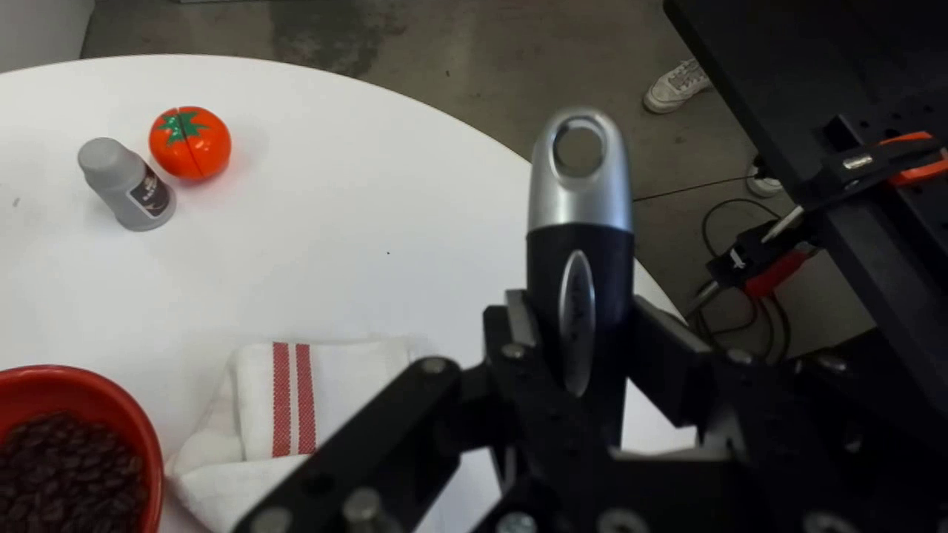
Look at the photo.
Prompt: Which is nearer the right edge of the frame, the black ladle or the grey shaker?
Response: The black ladle.

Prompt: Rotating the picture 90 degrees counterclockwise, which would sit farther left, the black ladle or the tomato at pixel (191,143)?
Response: The tomato.

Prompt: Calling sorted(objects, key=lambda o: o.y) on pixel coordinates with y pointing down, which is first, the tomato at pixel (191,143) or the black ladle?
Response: The tomato.

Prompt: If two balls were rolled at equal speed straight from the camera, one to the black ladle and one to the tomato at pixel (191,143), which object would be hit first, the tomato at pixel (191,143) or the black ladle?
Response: The black ladle.

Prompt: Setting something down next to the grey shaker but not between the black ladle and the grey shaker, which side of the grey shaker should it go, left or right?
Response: Left.

